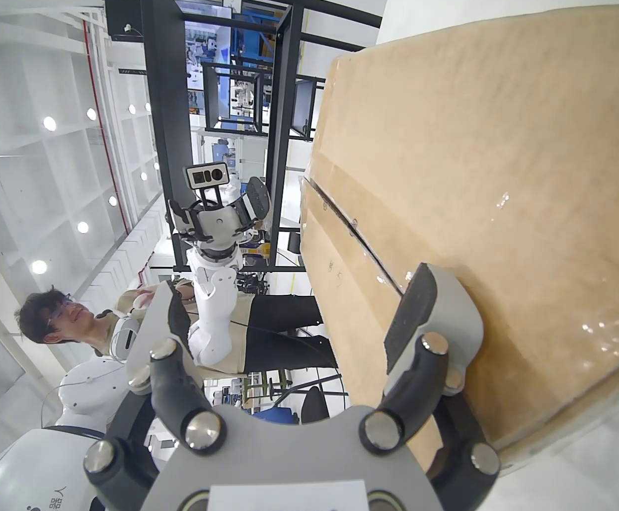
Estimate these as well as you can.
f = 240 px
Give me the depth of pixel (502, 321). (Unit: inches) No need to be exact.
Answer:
The depth is 3in.
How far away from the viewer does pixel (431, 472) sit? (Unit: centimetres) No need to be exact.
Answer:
Close to 6cm.
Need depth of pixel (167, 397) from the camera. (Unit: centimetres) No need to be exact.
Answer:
I'd estimate 6cm.
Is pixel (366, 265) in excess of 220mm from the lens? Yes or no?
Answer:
No
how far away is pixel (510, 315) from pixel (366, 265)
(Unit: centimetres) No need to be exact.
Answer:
It comes to 9cm.
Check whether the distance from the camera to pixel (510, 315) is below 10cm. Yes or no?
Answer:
Yes
